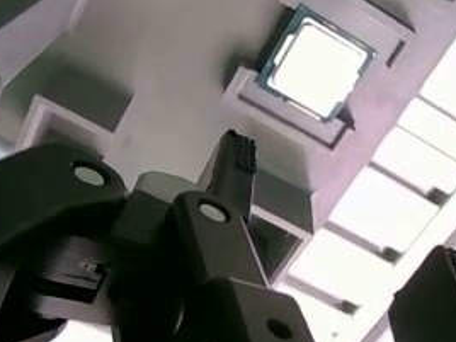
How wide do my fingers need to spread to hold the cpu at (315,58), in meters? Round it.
0.04 meters
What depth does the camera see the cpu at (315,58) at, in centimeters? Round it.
28 centimeters
